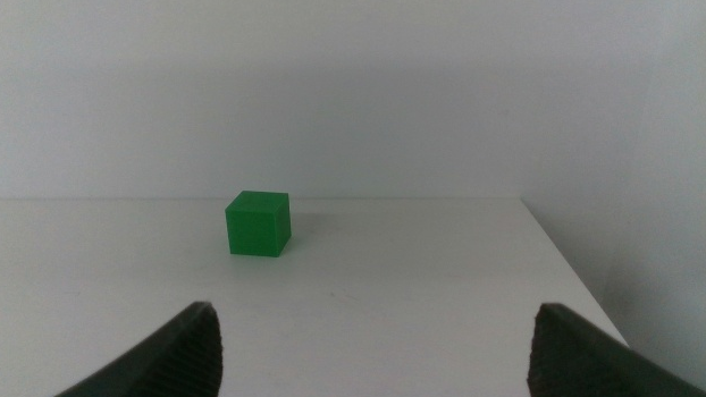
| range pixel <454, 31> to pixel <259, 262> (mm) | 337 |
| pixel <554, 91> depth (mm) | 614 |
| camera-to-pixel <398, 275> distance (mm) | 495 |
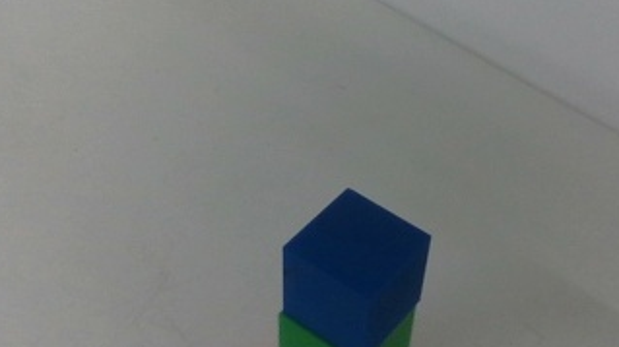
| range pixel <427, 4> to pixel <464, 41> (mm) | 47 |
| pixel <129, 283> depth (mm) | 563 |
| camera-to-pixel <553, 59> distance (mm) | 704 |
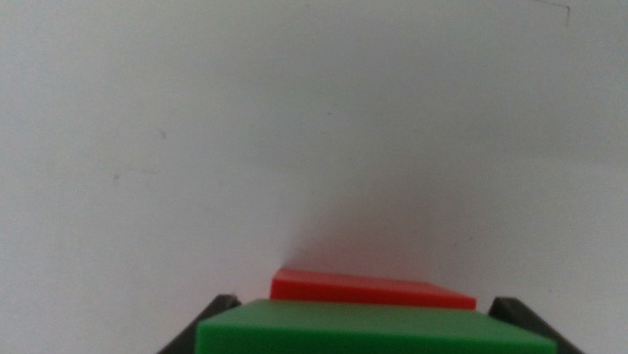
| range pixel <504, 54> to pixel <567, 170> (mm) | 45 |
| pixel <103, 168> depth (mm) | 177 |
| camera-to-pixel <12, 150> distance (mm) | 176 |
